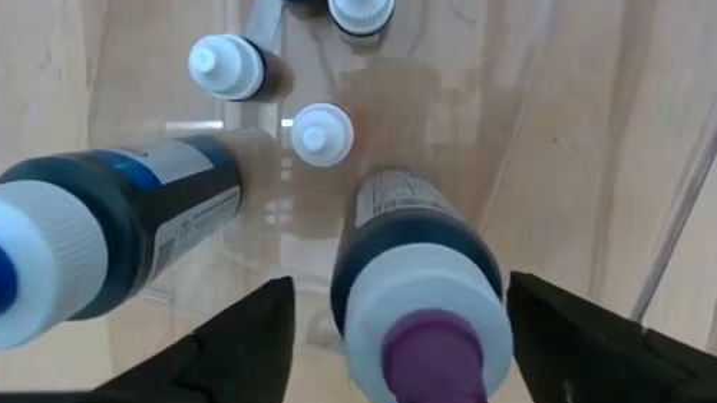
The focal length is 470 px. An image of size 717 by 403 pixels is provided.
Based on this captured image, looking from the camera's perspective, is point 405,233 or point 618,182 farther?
point 618,182

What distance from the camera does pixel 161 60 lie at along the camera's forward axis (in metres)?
0.16

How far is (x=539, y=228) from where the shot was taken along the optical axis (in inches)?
6.75

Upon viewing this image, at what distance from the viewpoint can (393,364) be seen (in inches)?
2.64

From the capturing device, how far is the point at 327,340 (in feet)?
0.60

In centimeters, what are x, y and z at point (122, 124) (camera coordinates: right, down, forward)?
(-8.5, -2.8, 16.6)

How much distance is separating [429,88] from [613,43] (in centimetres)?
6.3

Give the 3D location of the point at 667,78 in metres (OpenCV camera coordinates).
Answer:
(0.106, -0.042, 0.159)

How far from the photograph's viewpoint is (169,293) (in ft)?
0.59

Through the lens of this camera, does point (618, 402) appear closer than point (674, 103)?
Yes

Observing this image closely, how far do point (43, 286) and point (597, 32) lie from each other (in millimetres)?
171

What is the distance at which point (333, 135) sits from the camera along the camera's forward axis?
129 mm

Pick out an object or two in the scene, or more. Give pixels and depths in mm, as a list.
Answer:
- purple-tipped food coloring bottle (419, 300): 72 mm
- blue-tipped bottle (63, 235): 81 mm

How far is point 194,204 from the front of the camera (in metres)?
0.12

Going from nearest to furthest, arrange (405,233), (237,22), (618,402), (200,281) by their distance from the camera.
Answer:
(618,402) → (405,233) → (237,22) → (200,281)

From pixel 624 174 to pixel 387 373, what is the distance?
0.14 meters

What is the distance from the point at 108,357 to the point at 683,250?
0.747 ft

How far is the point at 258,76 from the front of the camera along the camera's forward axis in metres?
0.13
